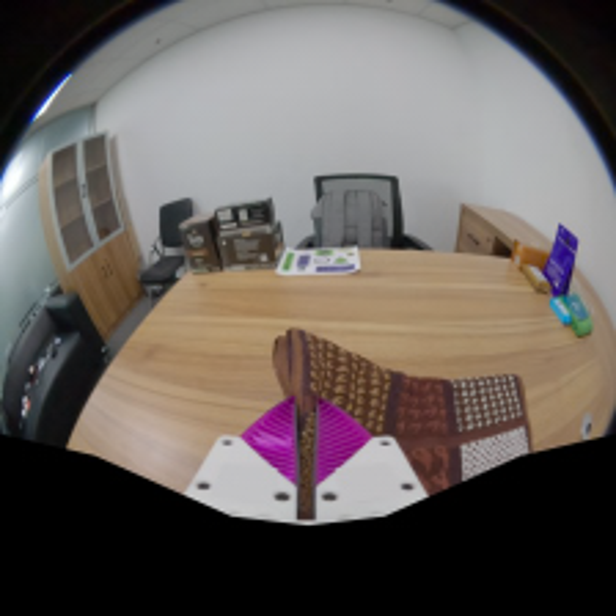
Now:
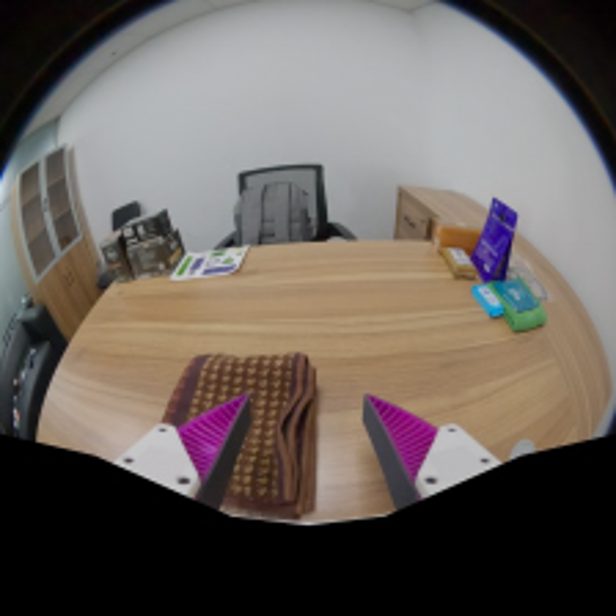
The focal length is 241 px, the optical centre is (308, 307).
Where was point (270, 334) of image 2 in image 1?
[422, 333]
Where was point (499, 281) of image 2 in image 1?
[564, 295]
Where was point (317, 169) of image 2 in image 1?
[392, 180]
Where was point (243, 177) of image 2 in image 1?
[320, 181]
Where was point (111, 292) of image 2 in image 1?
[187, 284]
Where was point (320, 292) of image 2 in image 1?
[448, 297]
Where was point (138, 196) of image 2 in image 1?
[191, 194]
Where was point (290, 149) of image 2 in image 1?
[356, 159]
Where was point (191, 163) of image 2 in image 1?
[253, 164]
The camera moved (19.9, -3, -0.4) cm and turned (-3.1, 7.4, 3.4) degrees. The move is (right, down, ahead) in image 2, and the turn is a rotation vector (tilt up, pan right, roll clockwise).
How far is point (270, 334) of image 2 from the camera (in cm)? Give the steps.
In image 1: (422, 333)
Lens distortion: too large to triangulate
Estimated depth ≈ 38.4 cm
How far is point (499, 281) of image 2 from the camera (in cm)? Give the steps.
In image 1: (564, 295)
Lens distortion: too large to triangulate
Estimated depth ≈ 41.9 cm
